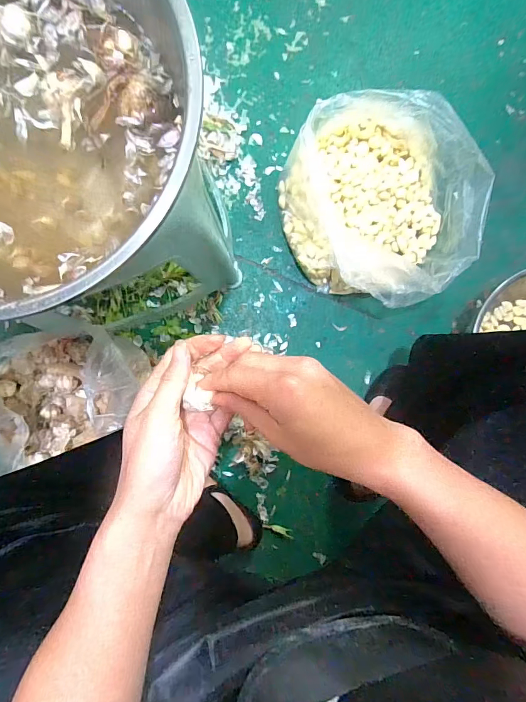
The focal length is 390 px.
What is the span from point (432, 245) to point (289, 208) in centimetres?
24.8

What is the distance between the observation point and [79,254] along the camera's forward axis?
11.85 inches

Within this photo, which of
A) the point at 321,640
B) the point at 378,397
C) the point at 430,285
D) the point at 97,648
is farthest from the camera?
the point at 378,397

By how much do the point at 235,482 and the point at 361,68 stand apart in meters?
0.724

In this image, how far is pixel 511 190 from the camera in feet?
2.106

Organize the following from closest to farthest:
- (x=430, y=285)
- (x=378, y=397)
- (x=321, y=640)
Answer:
(x=321, y=640)
(x=430, y=285)
(x=378, y=397)

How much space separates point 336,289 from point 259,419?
433mm

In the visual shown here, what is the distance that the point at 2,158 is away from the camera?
301 millimetres

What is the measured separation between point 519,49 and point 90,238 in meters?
0.778

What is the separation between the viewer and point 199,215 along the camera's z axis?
1.334 ft

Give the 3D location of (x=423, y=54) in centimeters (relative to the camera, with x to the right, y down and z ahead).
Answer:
(26.9, -49.6, 65.1)

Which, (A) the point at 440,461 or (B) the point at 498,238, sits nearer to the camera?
(A) the point at 440,461

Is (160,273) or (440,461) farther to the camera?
(160,273)

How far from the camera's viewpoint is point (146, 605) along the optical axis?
0.840ft

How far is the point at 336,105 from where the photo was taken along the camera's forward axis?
53.2 cm

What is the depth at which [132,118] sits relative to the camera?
30.2 centimetres

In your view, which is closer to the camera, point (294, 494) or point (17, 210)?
point (17, 210)

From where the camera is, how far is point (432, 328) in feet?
2.213

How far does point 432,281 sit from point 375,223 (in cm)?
13.8

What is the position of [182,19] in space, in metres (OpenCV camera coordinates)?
(-0.050, -0.209, 0.245)

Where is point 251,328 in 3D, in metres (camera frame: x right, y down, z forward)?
(-0.020, -0.037, 0.654)

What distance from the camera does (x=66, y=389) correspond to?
59.5 centimetres

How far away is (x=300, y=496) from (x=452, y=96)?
0.714 m
